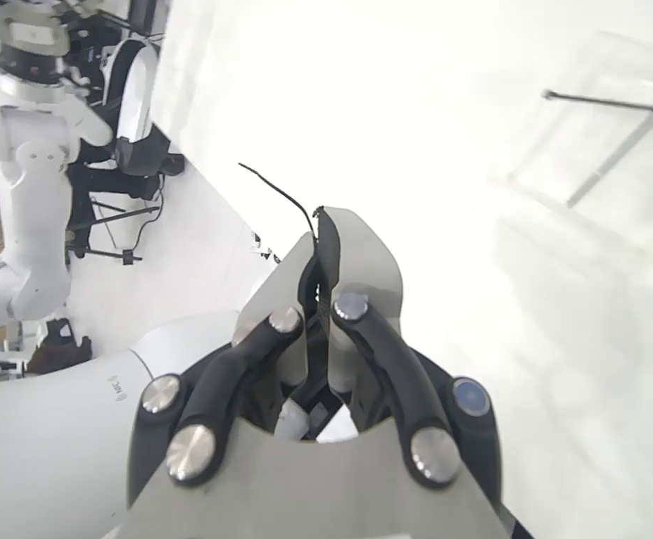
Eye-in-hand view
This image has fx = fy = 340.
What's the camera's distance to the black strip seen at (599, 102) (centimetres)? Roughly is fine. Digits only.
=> 19
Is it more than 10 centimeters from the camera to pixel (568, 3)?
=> Yep
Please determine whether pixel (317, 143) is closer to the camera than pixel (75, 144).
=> Yep
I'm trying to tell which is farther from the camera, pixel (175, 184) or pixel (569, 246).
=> pixel (175, 184)
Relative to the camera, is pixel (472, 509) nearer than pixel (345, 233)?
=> Yep
